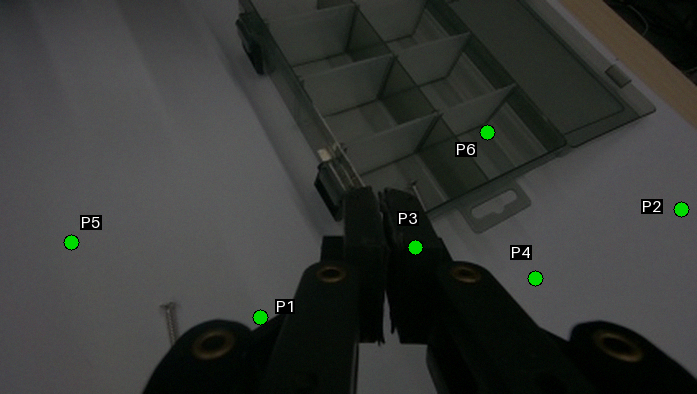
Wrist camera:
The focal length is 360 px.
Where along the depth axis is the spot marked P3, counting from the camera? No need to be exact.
I'd estimate 8 cm.
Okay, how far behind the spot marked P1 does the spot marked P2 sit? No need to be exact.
Something like 8 cm.
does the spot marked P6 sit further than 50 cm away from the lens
No
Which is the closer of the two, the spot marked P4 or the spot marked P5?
The spot marked P5 is closest.
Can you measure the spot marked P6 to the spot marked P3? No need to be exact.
Roughly 21 cm.
